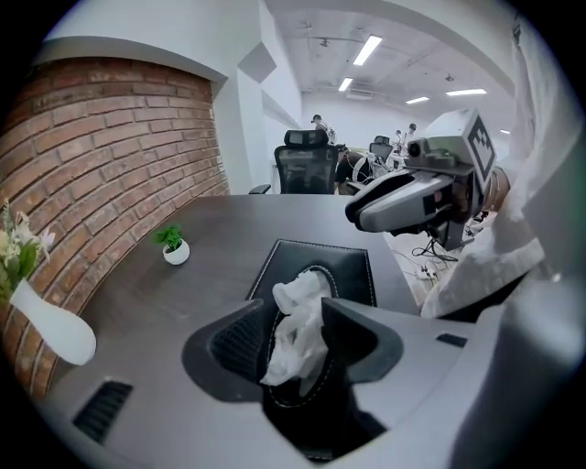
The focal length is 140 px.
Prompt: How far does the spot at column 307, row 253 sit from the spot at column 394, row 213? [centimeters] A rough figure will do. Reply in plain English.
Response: From the spot at column 394, row 213 to the spot at column 307, row 253 it is 10 cm.

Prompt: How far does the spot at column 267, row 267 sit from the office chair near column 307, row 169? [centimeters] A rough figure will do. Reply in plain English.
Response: From the office chair near column 307, row 169 to the spot at column 267, row 267 it is 107 cm.

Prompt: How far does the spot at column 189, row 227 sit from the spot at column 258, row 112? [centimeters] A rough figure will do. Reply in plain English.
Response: From the spot at column 258, row 112 to the spot at column 189, row 227 it is 101 cm.

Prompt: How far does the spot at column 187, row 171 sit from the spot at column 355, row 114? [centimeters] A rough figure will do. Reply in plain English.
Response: From the spot at column 355, row 114 to the spot at column 187, row 171 it is 556 cm.

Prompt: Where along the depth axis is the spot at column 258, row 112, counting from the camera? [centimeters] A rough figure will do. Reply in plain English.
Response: The picture puts the spot at column 258, row 112 at a depth of 83 cm.

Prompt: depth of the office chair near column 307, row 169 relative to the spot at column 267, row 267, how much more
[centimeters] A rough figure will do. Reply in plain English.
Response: From the viewpoint, the office chair near column 307, row 169 is farther than the spot at column 267, row 267 by approximately 90 cm.

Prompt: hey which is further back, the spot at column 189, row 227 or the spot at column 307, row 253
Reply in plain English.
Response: Between the spot at column 189, row 227 and the spot at column 307, row 253, the object deeper in the scene is the spot at column 189, row 227.

